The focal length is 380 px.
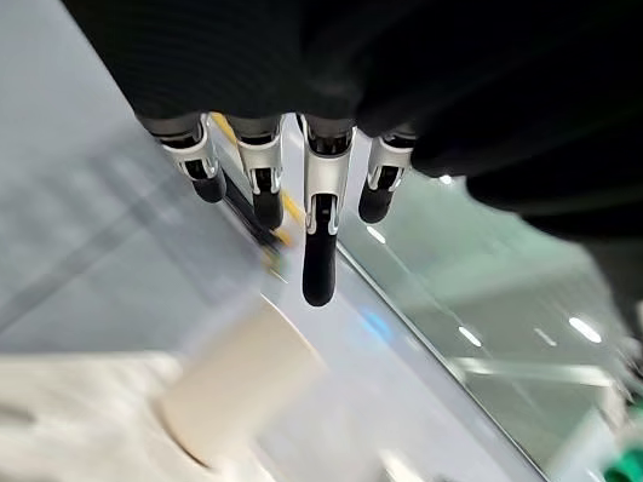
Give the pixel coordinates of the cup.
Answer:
(233, 383)

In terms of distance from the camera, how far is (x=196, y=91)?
0.08 meters

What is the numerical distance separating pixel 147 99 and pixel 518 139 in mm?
76

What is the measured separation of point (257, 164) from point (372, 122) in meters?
0.11

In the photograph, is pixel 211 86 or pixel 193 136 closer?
pixel 211 86

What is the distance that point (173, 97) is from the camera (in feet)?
0.27

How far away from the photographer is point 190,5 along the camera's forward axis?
52 millimetres

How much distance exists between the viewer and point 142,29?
2.33 inches

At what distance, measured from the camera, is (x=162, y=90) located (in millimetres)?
80

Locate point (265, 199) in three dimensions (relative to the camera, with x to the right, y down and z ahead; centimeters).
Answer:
(-2.8, -2.0, 18.7)

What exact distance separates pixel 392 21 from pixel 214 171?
0.402 feet

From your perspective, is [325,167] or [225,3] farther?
[325,167]

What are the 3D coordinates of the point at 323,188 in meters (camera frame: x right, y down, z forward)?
(0.001, -0.018, 0.132)

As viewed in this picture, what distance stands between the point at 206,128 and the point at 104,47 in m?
0.08

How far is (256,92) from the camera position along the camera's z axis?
0.07m

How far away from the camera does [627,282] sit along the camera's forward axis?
0.10m

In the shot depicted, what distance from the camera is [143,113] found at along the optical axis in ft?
0.31

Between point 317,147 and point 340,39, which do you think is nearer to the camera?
point 340,39
